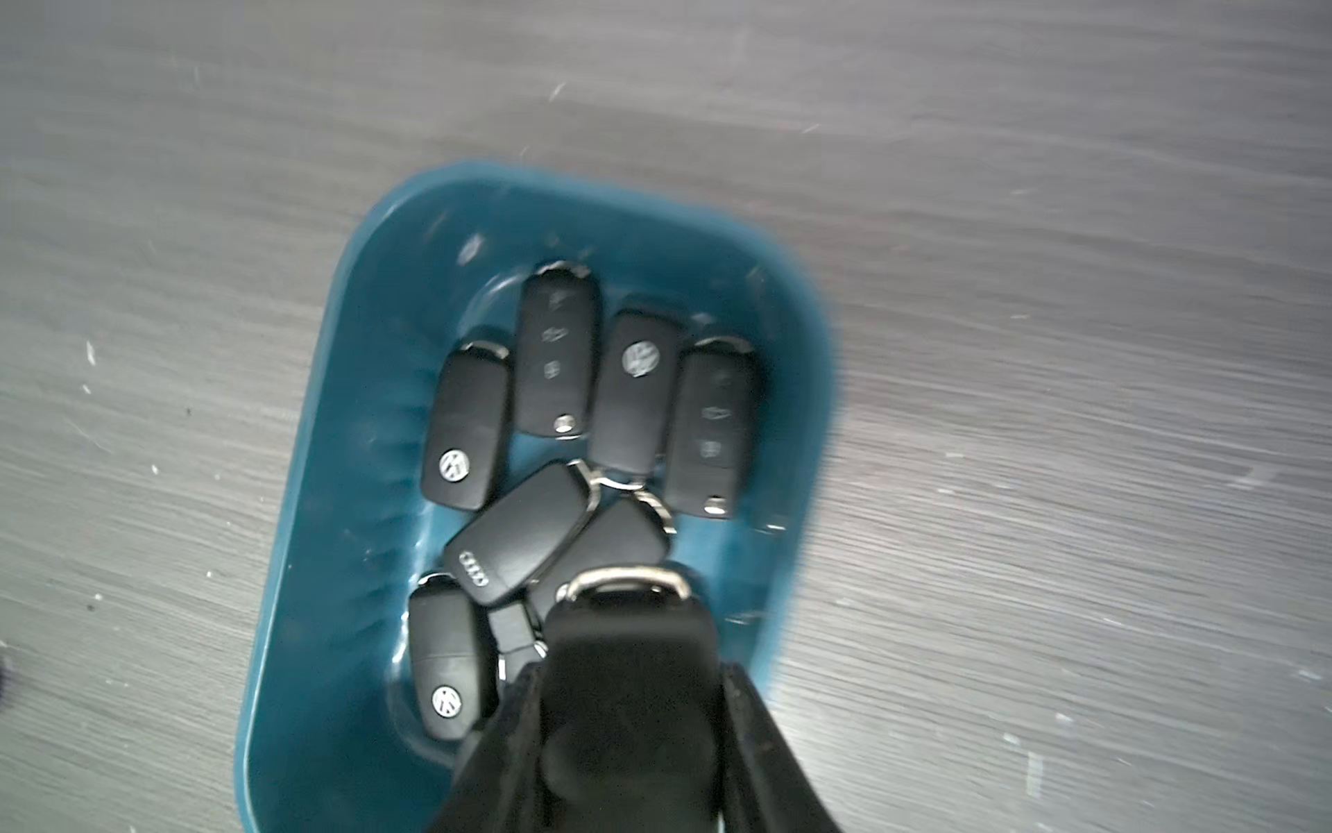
What's the grasp width for the silver-and-black car key seen at [451, 649]? Report lengths in m. Digits only. 0.036
Let me know the depth of the black VW key seen at [635, 380]. Report lengths in m. Digits only. 0.185
What's the distance between the black VW key seen at [635, 380] and the silver-and-black car key seen at [451, 649]? Report lengths in m. Digits only. 0.133
Jaw opening for the black VW key seen at [635, 380]? Report lengths in m. Digits only. 0.029
How far from the camera would you say the silver-and-black car key seen at [451, 649] is? Report lengths in m. Digits only. 0.199
